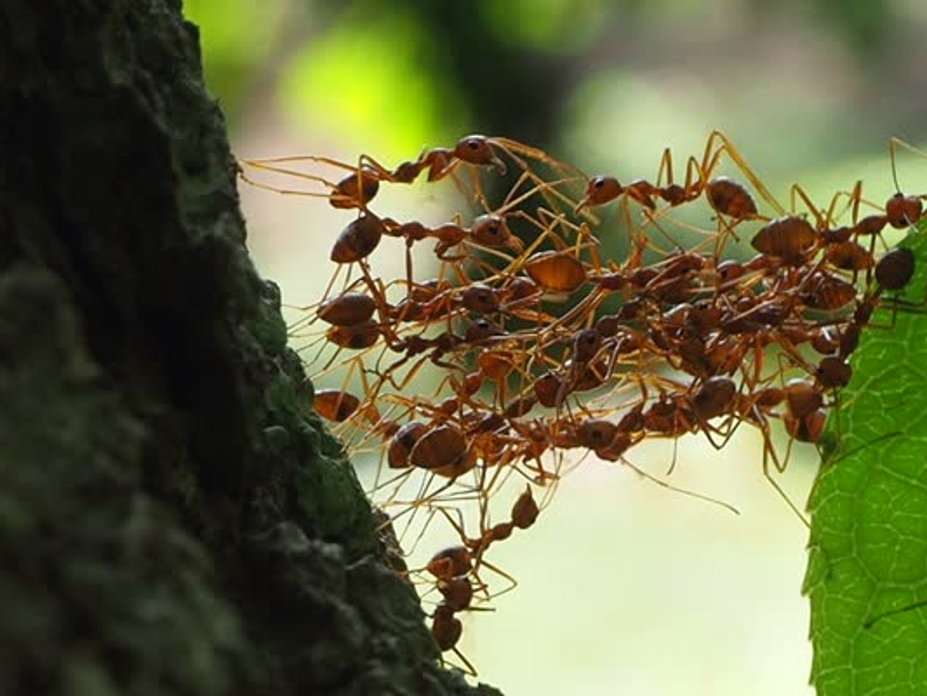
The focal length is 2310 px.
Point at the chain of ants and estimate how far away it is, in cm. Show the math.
Position in the image: (586, 326)
Opposite edges: (326, 368), (910, 268)
Apparent size = √((910 - 326)² + (368 - 268)²) = 592 px
Physical size ≈ 2.7 cm
Depth = focal length × physical size / apparent size = 2310 × 2.7 / 592 = 10.5 cm
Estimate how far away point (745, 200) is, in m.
0.11
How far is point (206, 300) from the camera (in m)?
0.07
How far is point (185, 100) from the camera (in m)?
0.08
